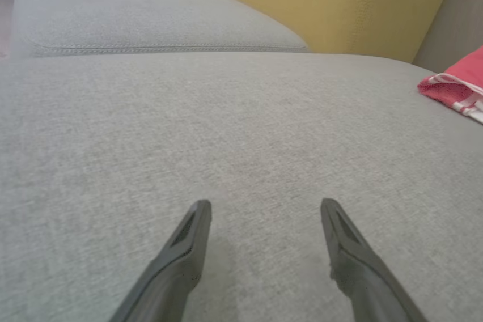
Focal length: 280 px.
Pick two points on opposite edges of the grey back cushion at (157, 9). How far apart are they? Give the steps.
True span ≈ 47.7 cm
Edge pixels: (14, 13), (252, 8)
Apparent span = sqrt((252 - 14)^2 + (13 - 8)^2) = 238 px
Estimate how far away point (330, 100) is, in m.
0.233
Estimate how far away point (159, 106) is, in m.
0.175
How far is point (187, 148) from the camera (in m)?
0.147
